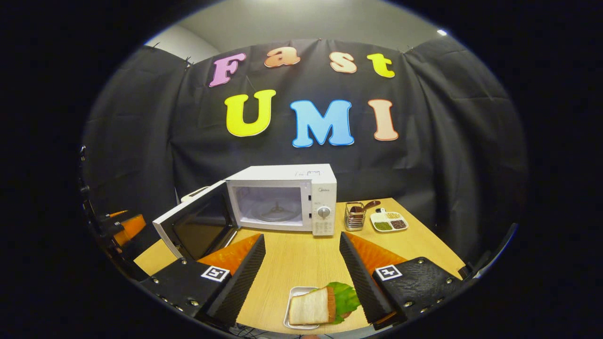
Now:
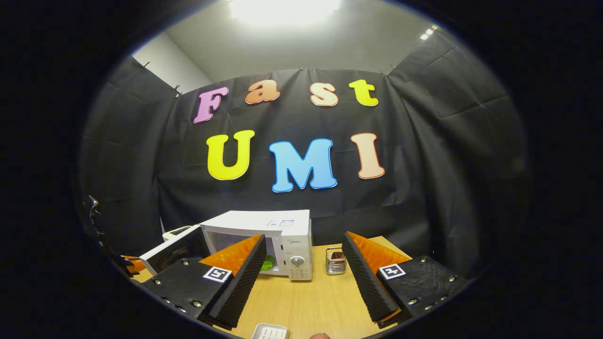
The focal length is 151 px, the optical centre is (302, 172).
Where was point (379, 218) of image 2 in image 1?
[391, 179]
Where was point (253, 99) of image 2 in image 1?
[272, 63]
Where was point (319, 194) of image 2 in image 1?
[337, 151]
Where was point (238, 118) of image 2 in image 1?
[257, 80]
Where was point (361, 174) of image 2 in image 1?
[376, 135]
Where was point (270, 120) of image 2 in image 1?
[291, 81]
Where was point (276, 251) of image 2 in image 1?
[303, 203]
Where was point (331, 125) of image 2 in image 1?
[350, 89]
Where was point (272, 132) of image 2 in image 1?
[293, 92]
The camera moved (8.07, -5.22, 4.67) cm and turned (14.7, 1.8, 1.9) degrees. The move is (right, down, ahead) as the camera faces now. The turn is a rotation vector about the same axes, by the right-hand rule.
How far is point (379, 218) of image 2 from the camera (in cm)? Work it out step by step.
Match in image 1: (391, 179)
Lens distortion: too large to triangulate
Depth by eye ≈ 75.4 cm
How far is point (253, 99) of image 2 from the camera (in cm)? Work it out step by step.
Match in image 1: (272, 63)
Lens distortion: too large to triangulate
Depth by eye ≈ 85.5 cm
